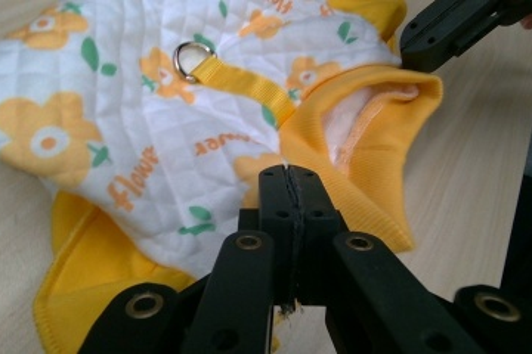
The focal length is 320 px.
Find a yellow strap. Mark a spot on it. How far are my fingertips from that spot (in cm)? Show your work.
Where the fingertips would meet: pixel (286, 198), depth ≈ 11.4 cm
Yellow strap: pixel (217, 75), depth ≈ 15.0 cm
Ahead = object depth − fingertip depth = 15.0 − 11.4 = 3.6 cm
Right of the fingertips ≈ -2.9 cm
Down from the fingertips ≈ -5.5 cm
Straight-line distance = √(ahead² + right² + down²) = √(3.6² + (-2.9)² + (-5.5)²) = 7.2 cm
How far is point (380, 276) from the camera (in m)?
0.060
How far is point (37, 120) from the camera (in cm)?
8.4
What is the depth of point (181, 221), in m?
0.096
